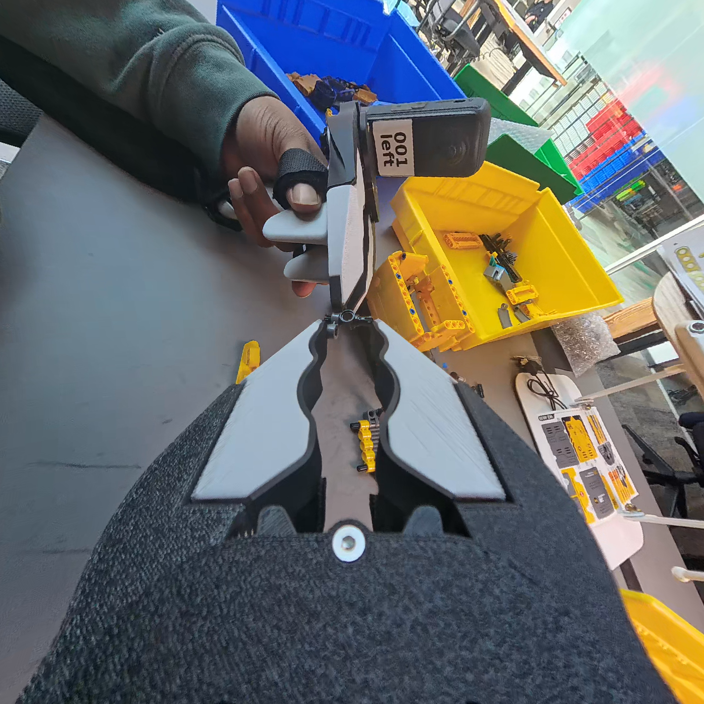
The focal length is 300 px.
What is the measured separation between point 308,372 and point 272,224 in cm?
11.5

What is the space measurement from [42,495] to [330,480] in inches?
6.02

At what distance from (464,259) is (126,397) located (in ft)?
1.447

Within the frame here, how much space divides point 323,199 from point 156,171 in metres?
0.160

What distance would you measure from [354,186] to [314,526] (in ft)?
0.679

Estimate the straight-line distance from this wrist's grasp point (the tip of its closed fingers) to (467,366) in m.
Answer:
0.242

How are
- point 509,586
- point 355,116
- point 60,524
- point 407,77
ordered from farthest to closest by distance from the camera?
point 407,77 > point 355,116 > point 60,524 > point 509,586

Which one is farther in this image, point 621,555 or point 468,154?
point 621,555

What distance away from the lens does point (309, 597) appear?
4.5cm

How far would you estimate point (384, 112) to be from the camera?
0.213 m

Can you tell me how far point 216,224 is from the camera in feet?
0.837

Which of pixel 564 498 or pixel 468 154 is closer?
pixel 564 498

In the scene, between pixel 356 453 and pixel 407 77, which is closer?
pixel 356 453

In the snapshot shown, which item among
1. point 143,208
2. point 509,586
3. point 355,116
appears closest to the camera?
point 509,586

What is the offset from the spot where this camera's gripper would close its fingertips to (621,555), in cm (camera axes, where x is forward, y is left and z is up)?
(18.6, -30.9, -24.8)

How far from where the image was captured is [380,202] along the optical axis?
0.398 metres

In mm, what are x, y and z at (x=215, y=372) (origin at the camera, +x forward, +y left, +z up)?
(205, 94, -14)

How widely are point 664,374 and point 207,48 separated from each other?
1.658ft

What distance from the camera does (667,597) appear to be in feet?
1.174

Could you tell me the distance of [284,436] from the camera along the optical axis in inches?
2.99

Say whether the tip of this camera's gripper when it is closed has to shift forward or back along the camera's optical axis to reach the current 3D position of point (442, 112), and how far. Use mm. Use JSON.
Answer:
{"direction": "forward", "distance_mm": 42}

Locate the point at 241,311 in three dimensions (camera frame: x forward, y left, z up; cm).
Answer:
(23.4, 8.7, 3.2)

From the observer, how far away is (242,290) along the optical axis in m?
0.242

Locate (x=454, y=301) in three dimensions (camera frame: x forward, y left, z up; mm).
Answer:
(261, -91, 44)

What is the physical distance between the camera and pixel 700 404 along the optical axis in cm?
288.0

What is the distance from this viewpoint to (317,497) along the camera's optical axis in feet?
0.663

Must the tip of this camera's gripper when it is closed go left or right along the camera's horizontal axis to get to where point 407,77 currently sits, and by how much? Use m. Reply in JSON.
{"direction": "right", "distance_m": 0.089}
